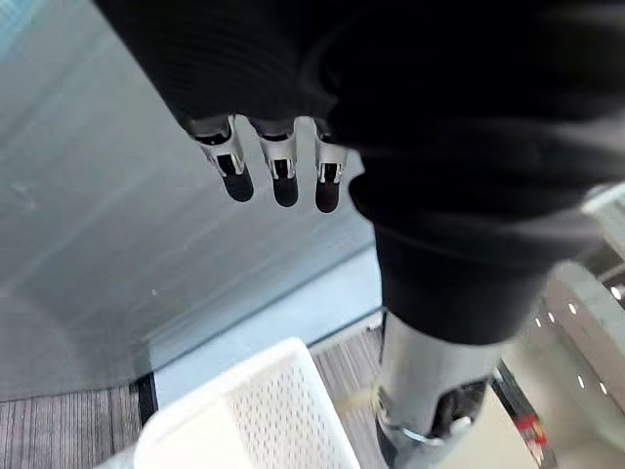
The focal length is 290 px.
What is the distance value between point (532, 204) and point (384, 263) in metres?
0.03

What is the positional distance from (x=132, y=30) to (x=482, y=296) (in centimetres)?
8.3

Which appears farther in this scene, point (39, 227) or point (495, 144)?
point (39, 227)

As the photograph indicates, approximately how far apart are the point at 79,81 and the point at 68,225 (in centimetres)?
14.4

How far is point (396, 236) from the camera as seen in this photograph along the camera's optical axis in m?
0.06

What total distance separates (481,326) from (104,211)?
0.29 metres

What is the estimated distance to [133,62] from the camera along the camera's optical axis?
0.16 metres

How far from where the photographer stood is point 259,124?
0.302 ft

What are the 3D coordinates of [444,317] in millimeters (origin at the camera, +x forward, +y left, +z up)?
(68, -29, -17)

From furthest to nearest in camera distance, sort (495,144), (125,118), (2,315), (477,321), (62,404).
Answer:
(62,404) > (2,315) > (125,118) > (477,321) > (495,144)

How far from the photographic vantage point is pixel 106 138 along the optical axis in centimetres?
19.2

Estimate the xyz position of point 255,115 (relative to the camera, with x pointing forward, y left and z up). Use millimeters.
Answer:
(67, 15, 29)

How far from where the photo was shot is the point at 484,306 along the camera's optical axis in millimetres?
63

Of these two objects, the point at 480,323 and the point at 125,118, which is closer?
the point at 480,323

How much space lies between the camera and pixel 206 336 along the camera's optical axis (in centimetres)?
78.5

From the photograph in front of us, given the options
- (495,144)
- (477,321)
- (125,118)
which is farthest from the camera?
(125,118)

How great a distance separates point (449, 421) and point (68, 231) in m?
0.31

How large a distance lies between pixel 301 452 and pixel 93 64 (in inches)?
17.19

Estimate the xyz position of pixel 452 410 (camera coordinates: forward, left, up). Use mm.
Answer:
(94, -42, -53)

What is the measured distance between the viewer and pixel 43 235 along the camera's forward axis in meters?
0.25

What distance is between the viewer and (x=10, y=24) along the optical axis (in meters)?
0.12

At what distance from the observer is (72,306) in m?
0.37

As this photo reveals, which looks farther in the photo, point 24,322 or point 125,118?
point 24,322
